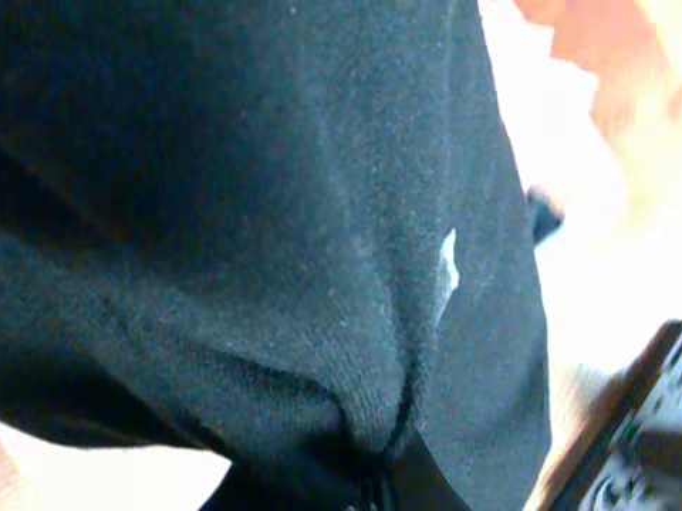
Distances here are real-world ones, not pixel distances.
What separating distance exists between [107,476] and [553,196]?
0.365 meters

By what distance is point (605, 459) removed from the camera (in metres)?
0.431

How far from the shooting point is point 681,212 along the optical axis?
0.634 m

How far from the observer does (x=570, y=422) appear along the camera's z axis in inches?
17.64

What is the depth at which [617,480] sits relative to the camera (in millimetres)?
427

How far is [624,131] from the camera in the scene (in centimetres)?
61.7

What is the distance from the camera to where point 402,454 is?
0.221ft

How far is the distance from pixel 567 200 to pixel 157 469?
1.155 feet

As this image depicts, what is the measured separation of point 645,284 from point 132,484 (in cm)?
57.2

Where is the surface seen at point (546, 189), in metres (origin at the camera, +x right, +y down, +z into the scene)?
(0.156, -0.050, 0.359)

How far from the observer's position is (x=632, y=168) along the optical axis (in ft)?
1.987

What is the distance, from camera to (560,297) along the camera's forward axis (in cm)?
47.9

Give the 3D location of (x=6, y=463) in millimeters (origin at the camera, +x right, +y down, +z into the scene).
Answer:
(-191, 119, 252)

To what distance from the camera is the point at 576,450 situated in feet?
1.456

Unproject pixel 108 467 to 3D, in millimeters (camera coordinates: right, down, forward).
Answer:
(-142, 130, 273)
